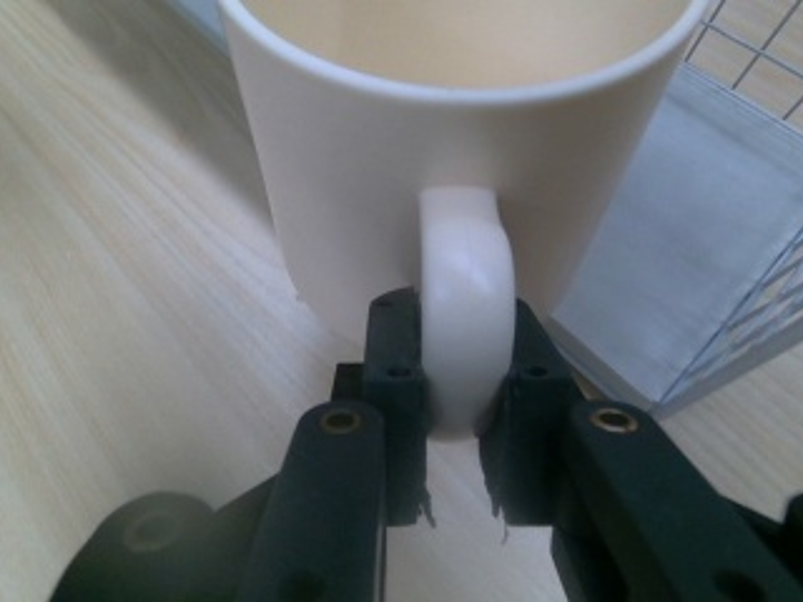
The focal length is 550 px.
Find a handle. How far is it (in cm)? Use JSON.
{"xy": [467, 302], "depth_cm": 7.2}
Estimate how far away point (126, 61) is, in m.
0.263
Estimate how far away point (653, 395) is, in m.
0.179
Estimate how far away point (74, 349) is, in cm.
19.4
